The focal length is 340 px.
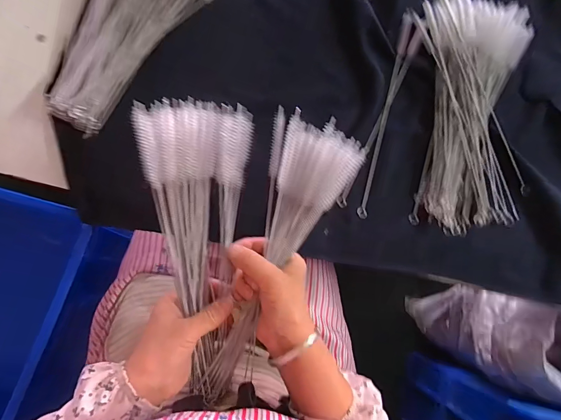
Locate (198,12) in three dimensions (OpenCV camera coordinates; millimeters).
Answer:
(-111, -270, 460)

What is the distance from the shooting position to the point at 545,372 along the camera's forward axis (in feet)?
1.912

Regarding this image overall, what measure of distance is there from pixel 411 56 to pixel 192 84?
308 mm

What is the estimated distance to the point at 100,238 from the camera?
0.627 metres

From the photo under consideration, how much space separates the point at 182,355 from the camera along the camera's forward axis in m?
0.323

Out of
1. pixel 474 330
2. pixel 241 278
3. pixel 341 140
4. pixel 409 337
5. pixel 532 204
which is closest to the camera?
pixel 341 140

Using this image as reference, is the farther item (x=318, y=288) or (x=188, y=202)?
(x=318, y=288)

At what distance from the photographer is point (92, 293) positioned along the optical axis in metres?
0.635

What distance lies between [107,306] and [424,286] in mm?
897

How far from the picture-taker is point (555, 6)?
0.486m

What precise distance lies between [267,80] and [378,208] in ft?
0.777

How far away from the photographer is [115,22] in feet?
1.406

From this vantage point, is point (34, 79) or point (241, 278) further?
point (34, 79)

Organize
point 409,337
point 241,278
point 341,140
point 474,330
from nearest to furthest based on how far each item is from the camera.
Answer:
1. point 341,140
2. point 241,278
3. point 474,330
4. point 409,337

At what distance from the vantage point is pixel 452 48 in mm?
448

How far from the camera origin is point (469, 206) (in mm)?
435

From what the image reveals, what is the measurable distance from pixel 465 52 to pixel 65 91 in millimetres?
512

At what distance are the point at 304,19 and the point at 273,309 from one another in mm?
400

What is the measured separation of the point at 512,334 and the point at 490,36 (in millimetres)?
583

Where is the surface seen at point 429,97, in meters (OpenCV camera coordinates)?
(0.203, -0.153, 0.455)

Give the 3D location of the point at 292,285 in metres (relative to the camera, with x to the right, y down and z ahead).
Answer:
(0.012, 0.073, 0.329)

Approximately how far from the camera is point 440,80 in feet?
1.481

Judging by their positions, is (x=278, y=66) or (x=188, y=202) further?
(x=278, y=66)
